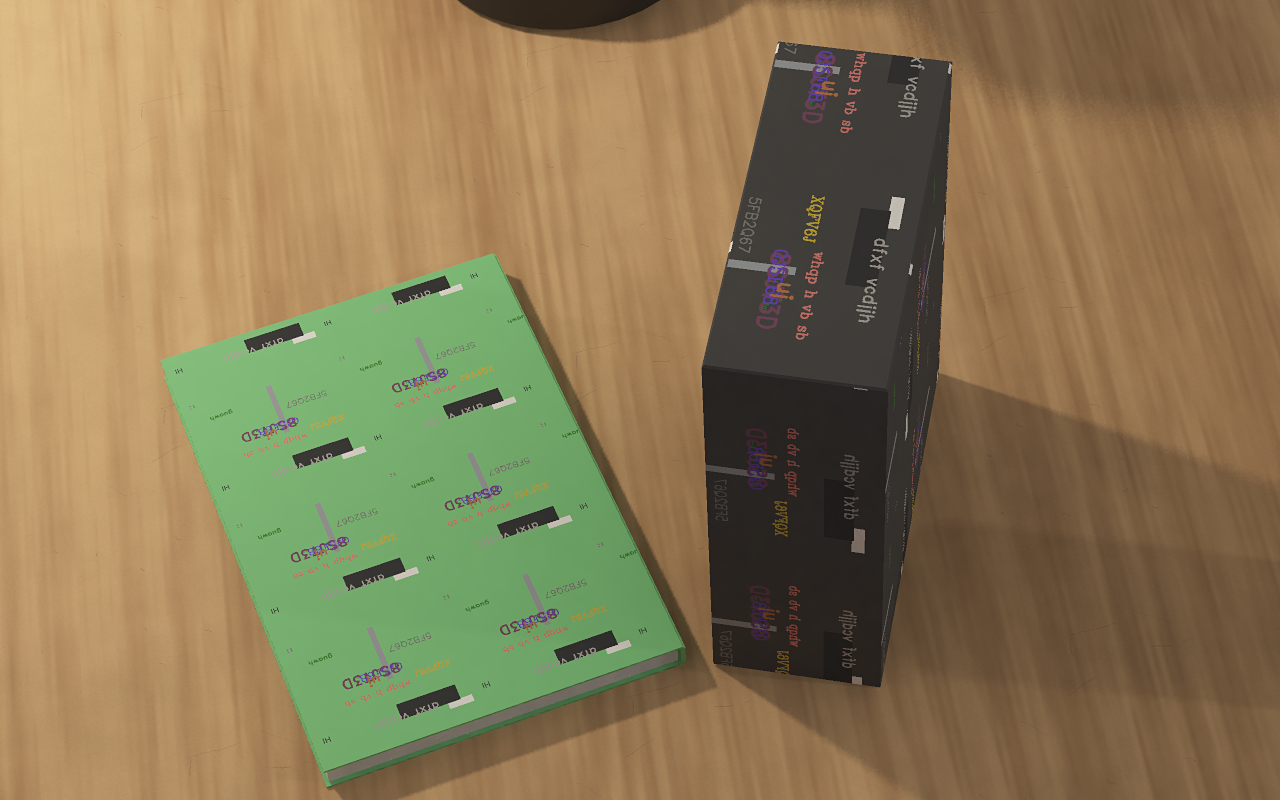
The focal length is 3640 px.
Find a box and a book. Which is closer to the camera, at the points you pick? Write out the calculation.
Box: at (825, 361), depth ≈ 125.2 cm
Book: at (418, 519), depth ≈ 143.3 cm
Depths: 125.2 < 143.3
Answer: box
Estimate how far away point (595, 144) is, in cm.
156.6
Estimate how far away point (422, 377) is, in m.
1.476
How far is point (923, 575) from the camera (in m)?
1.422
